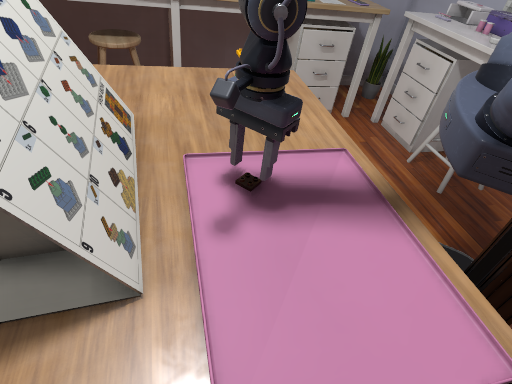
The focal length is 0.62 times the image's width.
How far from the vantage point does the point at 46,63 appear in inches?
16.47

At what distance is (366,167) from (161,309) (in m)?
0.45

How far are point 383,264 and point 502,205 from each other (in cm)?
188.7

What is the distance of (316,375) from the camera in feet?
1.05

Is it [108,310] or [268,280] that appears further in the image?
[268,280]

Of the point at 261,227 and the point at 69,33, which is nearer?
the point at 261,227

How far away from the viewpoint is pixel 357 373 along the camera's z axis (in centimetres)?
32.5

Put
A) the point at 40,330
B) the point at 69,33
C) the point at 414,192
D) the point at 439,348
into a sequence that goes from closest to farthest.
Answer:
1. the point at 40,330
2. the point at 439,348
3. the point at 414,192
4. the point at 69,33

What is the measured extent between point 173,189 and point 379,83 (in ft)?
9.02

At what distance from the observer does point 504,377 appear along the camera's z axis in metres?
0.34

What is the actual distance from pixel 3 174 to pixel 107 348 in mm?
188

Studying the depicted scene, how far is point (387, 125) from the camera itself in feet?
7.83

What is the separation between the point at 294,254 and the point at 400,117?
2.11 meters

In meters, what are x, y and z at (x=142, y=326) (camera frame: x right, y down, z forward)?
(-0.120, 0.142, 0.339)

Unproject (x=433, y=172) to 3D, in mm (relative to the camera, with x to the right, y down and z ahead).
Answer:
(1121, -123, 2035)

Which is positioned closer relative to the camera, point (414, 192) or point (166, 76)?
point (166, 76)

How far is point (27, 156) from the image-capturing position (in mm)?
296

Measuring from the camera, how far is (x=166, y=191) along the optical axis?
1.647ft

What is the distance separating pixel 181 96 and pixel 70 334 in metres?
0.57

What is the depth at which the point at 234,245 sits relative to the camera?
16.98 inches

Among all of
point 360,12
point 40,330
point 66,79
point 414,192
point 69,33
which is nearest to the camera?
point 40,330

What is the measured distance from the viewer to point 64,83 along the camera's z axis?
0.44 m

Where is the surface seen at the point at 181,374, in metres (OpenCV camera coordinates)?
(-0.071, 0.175, 0.309)
